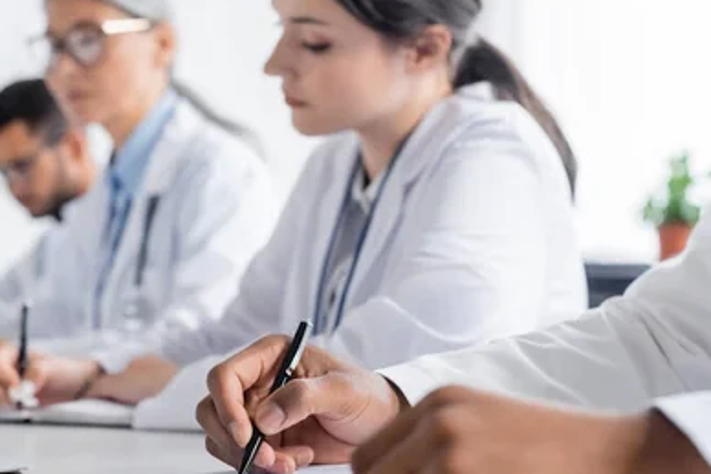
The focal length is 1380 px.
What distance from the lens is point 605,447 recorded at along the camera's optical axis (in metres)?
0.72

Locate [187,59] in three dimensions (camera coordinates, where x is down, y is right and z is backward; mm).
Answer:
(-611, -576, -4768)

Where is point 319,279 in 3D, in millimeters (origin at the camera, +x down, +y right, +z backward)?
(63, -53, -2065)

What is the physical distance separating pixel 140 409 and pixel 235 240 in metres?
1.04

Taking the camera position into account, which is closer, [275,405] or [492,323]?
[275,405]

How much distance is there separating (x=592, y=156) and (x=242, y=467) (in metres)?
3.16

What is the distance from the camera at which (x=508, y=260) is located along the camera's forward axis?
1817 mm

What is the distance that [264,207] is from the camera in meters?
2.77

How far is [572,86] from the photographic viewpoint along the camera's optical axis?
420cm

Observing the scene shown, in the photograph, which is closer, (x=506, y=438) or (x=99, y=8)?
(x=506, y=438)

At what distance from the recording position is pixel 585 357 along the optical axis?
127 centimetres

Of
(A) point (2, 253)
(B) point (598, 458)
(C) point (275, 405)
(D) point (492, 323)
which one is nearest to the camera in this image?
(B) point (598, 458)

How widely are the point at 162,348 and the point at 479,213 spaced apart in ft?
2.14

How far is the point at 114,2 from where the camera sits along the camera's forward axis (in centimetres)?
290

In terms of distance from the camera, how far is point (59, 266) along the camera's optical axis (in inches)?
126

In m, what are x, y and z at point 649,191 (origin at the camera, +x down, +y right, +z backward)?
(-0.13, 0.82, -3.92)

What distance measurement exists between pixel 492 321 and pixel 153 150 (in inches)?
51.2

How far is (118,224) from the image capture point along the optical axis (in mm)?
2956

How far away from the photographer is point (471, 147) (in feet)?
6.20

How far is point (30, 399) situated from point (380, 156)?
626mm

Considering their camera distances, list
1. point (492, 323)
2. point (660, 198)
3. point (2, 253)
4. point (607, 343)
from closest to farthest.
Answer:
point (607, 343)
point (492, 323)
point (660, 198)
point (2, 253)

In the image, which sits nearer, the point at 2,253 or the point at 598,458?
the point at 598,458

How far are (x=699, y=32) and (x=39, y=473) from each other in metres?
2.99
